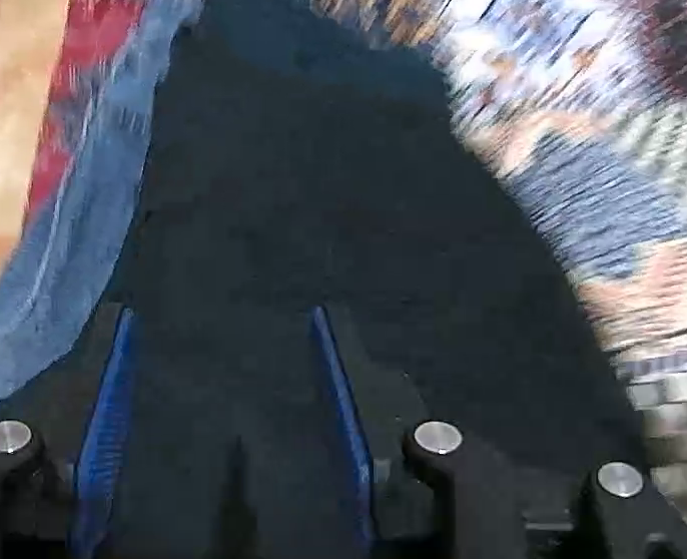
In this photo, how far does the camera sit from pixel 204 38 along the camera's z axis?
0.30 metres

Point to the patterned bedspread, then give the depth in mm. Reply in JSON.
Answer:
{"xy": [677, 143], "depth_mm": 420}

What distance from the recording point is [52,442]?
7.6 cm

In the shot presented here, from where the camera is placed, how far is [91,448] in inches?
3.05

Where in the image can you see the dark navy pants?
[306, 173]

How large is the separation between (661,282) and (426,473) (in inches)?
10.75

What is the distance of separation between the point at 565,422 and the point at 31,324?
23.4 cm

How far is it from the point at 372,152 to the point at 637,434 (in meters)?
0.20

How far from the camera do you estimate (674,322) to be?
28.5 centimetres

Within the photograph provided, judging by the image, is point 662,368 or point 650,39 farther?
point 650,39

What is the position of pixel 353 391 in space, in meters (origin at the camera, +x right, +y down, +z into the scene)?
(0.002, 0.017, 0.095)

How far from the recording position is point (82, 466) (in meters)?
0.07

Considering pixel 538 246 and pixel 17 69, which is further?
pixel 17 69

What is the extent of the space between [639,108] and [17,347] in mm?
478

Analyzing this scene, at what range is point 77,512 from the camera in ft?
0.23

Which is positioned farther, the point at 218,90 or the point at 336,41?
the point at 336,41

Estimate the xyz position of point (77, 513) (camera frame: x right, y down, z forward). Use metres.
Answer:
(-0.031, 0.031, 0.068)

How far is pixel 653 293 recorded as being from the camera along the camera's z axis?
11.73 inches

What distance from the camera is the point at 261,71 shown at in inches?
11.79
